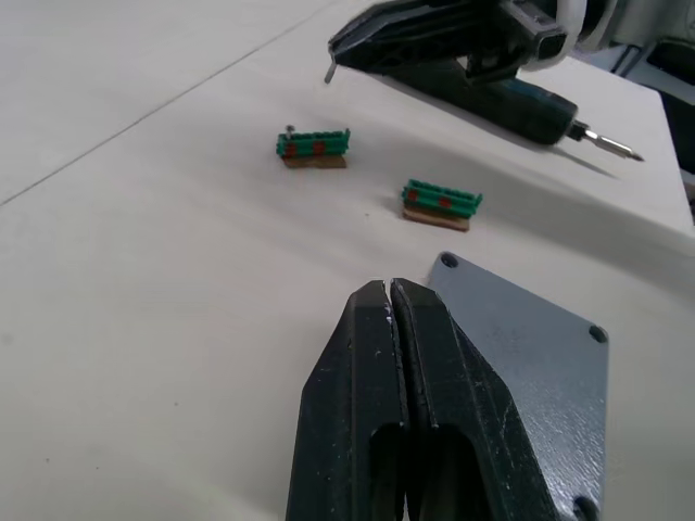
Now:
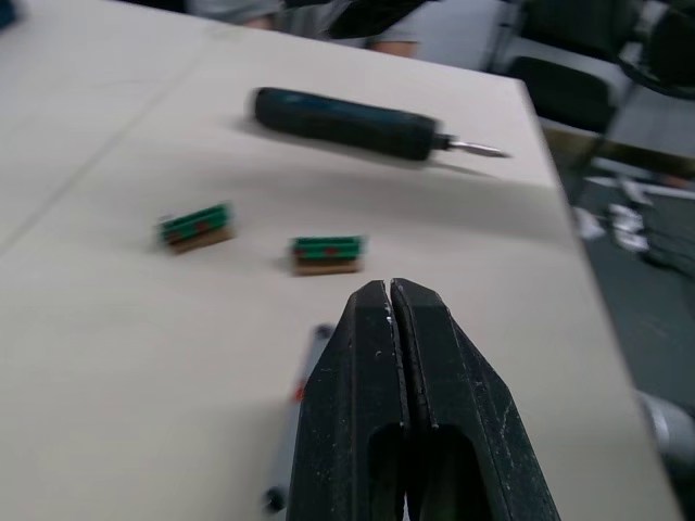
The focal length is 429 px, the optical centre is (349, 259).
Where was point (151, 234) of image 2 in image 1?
[269, 144]
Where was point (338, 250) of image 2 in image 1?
[453, 203]
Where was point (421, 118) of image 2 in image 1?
[560, 99]
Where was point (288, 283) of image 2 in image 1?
[393, 223]
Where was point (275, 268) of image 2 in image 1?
[382, 206]
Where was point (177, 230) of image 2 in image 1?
[294, 145]
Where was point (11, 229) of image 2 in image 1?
[140, 108]
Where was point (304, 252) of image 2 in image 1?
[419, 196]
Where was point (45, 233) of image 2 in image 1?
[170, 119]
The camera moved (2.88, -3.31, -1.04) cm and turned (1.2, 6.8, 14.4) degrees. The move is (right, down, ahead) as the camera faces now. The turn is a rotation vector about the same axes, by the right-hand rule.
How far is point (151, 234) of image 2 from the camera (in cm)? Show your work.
Same point in image 1: (269, 144)
Lens distortion: small
Corrected for the turn = (269, 144) rotated by (-1.2, -6.8, -14.4) degrees = (190, 180)
Parallax in y = 180 - 234 = -54 px
Pixels from centre = 180 - 259 = -79 px
Depth = (focal length * move down - pixels from centre * move ahead) / parallax = (429 * (-3.31) - (-79) * (-1.04)) / (-54) = (-1419.99 - 82.16) / (-54) = -1502.15 / (-54) = 27.8 cm
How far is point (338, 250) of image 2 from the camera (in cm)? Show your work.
Same point in image 1: (453, 203)
Lens distortion: small
Corrected for the turn = (453, 203) rotated by (-1.2, -6.8, -14.4) degrees = (385, 196)
Parallax in y = 196 - 250 = -54 px
Pixels from centre = 196 - 259 = -63 px
Depth = (focal length * move down - pixels from centre * move ahead) / parallax = (429 * (-3.31) - (-63) * (-1.04)) / (-54) = (-1419.99 - 65.52) / (-54) = -1485.51 / (-54) = 27.5 cm
